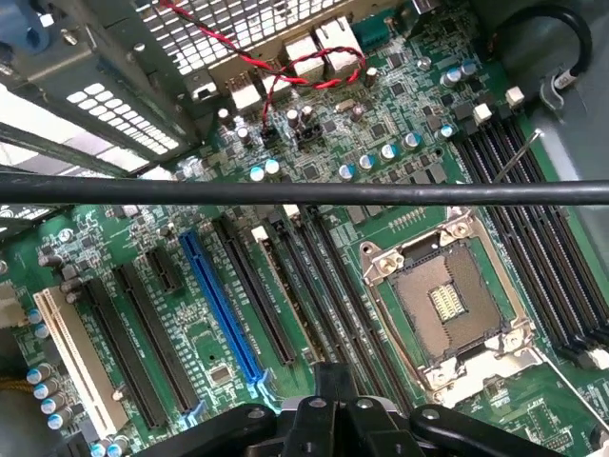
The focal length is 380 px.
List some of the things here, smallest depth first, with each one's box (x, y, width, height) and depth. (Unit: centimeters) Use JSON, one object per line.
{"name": "beige PCI slot", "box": [33, 287, 95, 151], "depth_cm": 19.7}
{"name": "cylindrical capacitor", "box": [38, 255, 25, 13], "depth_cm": 20.1}
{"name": "cylindrical capacitor", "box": [48, 407, 25, 23], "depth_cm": 20.2}
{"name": "cylindrical capacitor", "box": [33, 379, 26, 21], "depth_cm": 20.2}
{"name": "cylindrical capacitor", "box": [41, 393, 26, 22], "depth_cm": 20.3}
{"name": "cylindrical capacitor", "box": [27, 363, 25, 22], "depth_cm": 20.3}
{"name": "black RAM slot", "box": [145, 247, 37, 45], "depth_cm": 20.4}
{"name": "black PCIe slot", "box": [83, 278, 84, 151], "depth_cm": 20.4}
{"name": "cylindrical capacitor", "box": [350, 105, 14, 17], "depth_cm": 20.5}
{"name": "black PCIe slot", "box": [113, 264, 87, 149], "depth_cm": 20.6}
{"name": "cylindrical capacitor", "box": [363, 67, 15, 21], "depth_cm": 20.6}
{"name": "blue PCIe slot", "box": [179, 230, 85, 154], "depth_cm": 20.7}
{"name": "cylindrical capacitor", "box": [339, 164, 17, 18], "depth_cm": 20.8}
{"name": "cylindrical capacitor", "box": [380, 144, 18, 18], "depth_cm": 20.8}
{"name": "cylindrical capacitor", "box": [402, 132, 20, 18], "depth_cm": 20.8}
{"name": "cylindrical capacitor", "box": [441, 68, 21, 20], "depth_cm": 20.9}
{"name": "black PCIe slot", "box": [212, 215, 83, 151], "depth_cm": 21.0}
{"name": "green motherboard", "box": [0, 5, 609, 451], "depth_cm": 21.4}

